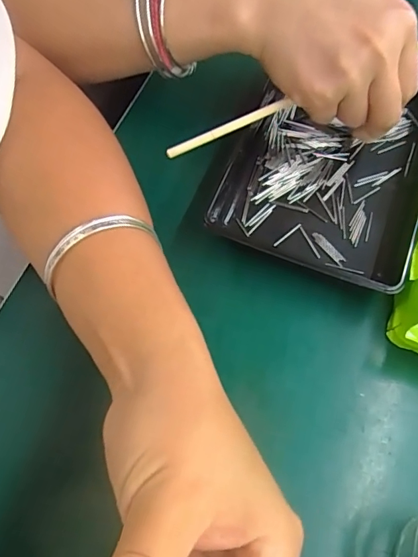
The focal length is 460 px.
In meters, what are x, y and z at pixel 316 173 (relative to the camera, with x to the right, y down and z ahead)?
(0.075, -0.071, 0.314)

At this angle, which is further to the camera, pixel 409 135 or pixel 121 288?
pixel 409 135

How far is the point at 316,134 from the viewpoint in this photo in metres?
0.33

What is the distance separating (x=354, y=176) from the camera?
1.036 feet

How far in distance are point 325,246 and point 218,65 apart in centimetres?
13.6

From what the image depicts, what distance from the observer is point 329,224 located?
0.974ft

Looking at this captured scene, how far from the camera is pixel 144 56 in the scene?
0.29 m

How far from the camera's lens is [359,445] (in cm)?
23.6

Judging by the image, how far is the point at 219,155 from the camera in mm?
307

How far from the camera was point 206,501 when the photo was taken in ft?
0.46

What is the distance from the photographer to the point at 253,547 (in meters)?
0.14

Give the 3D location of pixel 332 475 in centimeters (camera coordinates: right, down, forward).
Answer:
(6.5, 10.4, 23.0)

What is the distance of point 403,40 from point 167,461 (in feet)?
0.82

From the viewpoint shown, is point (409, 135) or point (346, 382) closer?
point (346, 382)

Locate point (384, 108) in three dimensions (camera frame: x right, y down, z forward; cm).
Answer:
(10.6, -10.0, 27.0)

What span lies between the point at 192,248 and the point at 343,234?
0.10 metres

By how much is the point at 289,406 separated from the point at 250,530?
110 mm

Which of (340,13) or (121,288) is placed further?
(340,13)

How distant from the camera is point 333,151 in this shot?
0.32m

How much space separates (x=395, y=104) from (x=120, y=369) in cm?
21.6

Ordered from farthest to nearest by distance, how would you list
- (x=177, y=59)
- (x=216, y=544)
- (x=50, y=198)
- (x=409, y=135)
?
(x=409, y=135) → (x=177, y=59) → (x=50, y=198) → (x=216, y=544)

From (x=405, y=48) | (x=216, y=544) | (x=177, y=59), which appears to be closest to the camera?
(x=216, y=544)

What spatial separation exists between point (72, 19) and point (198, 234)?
0.15 metres
